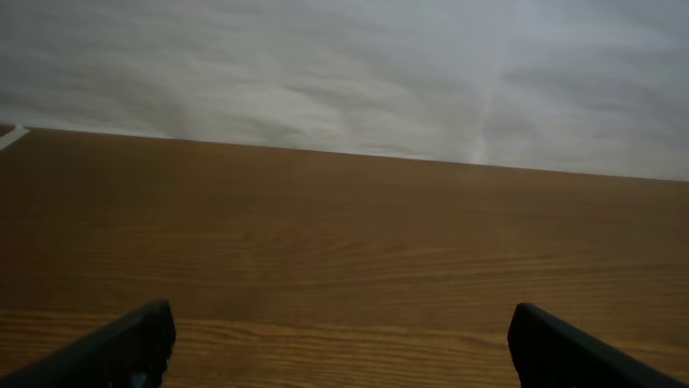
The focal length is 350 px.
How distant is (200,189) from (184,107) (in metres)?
0.204

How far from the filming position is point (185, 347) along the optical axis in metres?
0.278

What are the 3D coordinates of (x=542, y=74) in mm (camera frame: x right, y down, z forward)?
(344, -201, 581)

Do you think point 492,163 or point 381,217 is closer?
point 381,217

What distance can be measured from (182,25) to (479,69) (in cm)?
48.6

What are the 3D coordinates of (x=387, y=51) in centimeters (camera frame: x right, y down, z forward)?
(8.2, -23.3, 56.6)

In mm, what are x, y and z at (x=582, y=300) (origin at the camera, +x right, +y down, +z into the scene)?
(258, 110, 362)

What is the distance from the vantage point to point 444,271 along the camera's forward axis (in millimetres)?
383

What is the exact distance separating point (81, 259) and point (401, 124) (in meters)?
0.504

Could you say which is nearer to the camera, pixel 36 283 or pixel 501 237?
pixel 36 283

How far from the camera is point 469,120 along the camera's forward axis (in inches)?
24.43

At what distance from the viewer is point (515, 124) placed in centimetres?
62.4

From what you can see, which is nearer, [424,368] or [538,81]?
[424,368]

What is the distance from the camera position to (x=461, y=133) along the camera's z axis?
63.4cm

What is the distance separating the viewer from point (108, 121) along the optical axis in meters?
0.631

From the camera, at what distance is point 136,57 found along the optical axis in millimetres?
573

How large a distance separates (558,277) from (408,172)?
27.9cm

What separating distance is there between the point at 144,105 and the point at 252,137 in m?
0.194

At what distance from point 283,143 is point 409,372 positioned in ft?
1.535

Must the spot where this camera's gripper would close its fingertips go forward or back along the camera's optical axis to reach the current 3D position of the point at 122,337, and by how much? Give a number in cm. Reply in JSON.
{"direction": "back", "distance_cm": 1.8}

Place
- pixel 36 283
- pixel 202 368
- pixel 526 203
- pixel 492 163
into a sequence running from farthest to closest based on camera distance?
pixel 492 163 > pixel 526 203 > pixel 36 283 > pixel 202 368

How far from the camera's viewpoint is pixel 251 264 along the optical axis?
368 mm

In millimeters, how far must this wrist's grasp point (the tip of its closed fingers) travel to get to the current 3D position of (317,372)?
200

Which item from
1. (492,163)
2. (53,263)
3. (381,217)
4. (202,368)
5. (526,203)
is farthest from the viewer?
(492,163)

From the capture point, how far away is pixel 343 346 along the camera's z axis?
289 mm

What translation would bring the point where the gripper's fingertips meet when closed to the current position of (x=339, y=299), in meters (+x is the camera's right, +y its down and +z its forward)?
(0.003, 0.064, 0.239)

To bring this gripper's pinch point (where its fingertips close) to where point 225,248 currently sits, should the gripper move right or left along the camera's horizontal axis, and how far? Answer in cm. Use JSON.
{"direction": "left", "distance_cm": 12.4}
